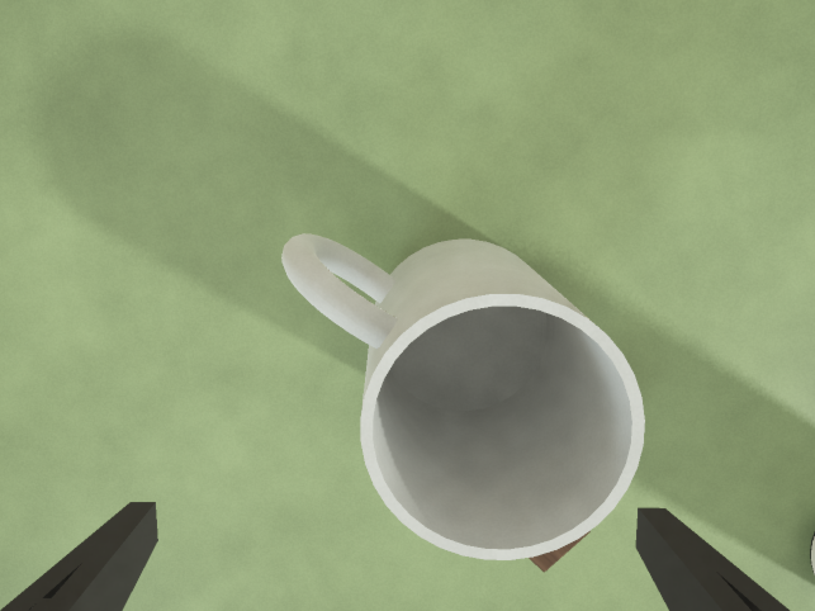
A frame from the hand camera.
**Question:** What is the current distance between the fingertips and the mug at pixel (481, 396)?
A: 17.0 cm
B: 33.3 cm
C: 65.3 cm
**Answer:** A

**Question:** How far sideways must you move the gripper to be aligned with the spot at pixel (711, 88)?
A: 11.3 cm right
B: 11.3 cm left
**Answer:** A

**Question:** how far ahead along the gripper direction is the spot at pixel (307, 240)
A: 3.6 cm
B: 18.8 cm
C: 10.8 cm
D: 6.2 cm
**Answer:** C

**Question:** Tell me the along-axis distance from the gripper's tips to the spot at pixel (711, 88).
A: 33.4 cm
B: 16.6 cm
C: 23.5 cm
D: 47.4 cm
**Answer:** B

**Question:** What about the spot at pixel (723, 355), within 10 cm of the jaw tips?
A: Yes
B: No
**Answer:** B

